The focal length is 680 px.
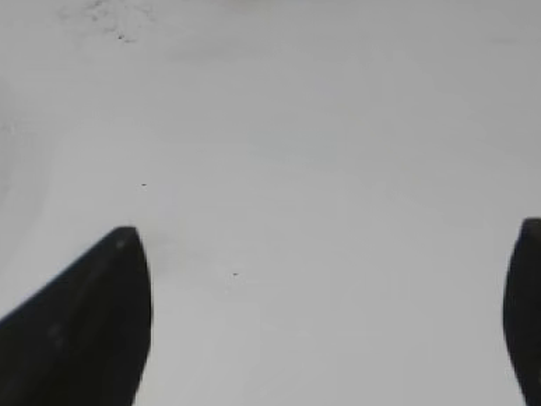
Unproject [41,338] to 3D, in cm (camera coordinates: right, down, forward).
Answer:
(-2.7, 1.6, 8.8)

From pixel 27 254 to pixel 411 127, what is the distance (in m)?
0.208

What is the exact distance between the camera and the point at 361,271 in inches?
13.08

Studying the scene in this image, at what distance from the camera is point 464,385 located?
0.300 metres

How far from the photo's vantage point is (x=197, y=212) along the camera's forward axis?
35.5cm

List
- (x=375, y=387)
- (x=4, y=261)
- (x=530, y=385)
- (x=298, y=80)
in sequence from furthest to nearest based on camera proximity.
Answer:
(x=298, y=80), (x=4, y=261), (x=375, y=387), (x=530, y=385)

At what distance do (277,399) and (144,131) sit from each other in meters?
0.165

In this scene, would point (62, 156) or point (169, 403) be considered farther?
point (62, 156)

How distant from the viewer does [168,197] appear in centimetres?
36.1

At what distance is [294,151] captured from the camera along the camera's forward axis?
14.73 inches

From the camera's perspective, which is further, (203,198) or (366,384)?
(203,198)

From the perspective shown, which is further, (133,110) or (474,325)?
(133,110)

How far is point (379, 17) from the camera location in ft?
1.412

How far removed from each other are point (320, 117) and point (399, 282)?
0.109 meters

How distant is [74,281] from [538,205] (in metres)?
0.298

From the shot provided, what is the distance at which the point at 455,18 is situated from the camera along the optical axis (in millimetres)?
427

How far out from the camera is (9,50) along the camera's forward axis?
16.75 inches

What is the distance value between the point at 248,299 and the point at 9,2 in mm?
263

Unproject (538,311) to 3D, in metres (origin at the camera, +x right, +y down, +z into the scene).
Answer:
(0.041, 0.017, 0.105)

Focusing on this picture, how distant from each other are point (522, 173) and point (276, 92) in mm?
146

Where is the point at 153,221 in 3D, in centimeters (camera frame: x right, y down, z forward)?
(-5.8, 0.9, 35.4)

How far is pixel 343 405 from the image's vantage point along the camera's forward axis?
0.981 ft

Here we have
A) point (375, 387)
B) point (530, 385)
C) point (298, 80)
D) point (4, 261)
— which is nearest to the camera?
point (530, 385)
